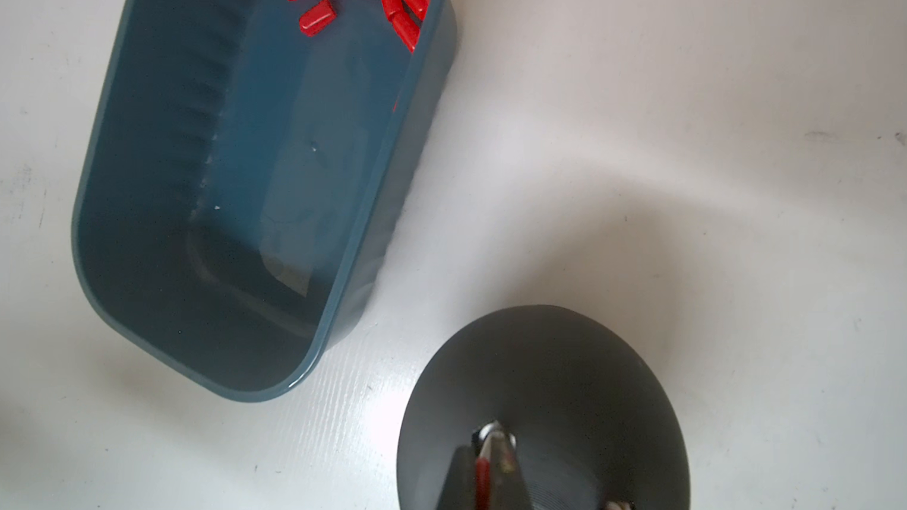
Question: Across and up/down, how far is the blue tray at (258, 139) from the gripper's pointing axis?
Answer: 15.0 centimeters left, 2.5 centimeters up

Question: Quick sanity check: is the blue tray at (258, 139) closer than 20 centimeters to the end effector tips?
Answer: no

